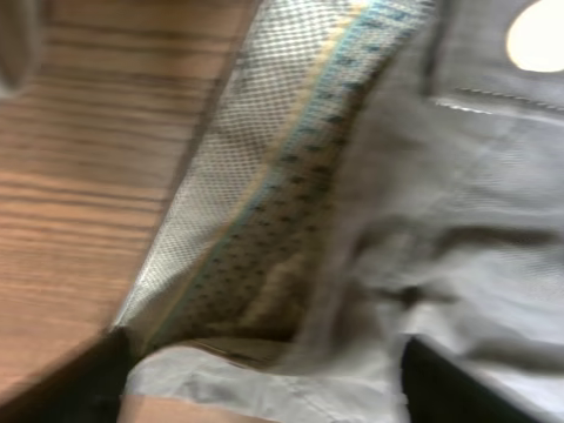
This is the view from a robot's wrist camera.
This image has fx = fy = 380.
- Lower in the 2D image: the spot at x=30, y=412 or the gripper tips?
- The spot at x=30, y=412
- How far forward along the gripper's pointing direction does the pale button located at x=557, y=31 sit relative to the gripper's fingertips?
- 2.0 centimeters
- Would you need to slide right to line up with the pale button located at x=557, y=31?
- Yes
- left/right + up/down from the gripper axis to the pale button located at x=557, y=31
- 6.3 centimeters to the right / 7.1 centimeters up
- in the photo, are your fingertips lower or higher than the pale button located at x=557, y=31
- Lower
